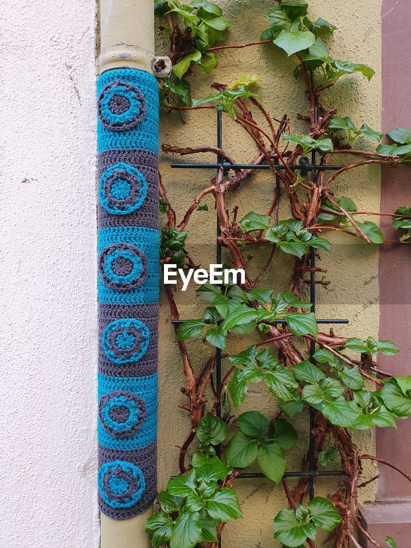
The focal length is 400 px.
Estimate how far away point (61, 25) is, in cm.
78.9
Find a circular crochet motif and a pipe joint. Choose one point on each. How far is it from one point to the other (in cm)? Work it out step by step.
Circular crochet motif: at (122, 189), depth ≈ 67.5 cm
Pipe joint: at (133, 60), depth ≈ 68.5 cm
Difference across the image ≈ 22.5 cm
Depth difference = 68.5 - 67.5 = 1.0 cm
Straight-line distance = sqrt(difference across the image^2 + depth difference^2) = sqrt(22.5^2 + 1.0^2) = 22.5 cm
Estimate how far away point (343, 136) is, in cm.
82.2
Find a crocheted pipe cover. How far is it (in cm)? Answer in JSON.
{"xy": [126, 289], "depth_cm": 67.7}
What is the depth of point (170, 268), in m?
0.768
